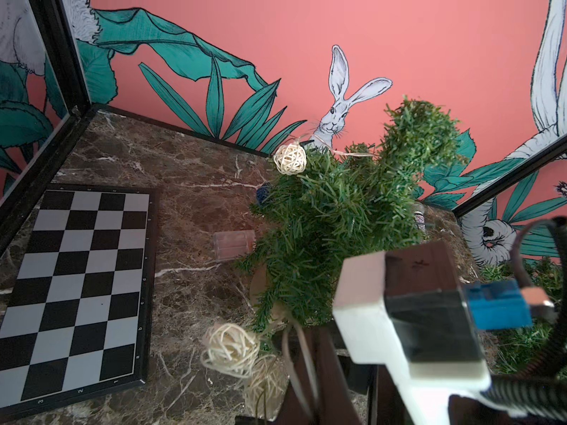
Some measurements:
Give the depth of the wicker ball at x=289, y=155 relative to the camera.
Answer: Roughly 231 millimetres
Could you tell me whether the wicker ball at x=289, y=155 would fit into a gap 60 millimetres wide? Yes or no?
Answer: Yes
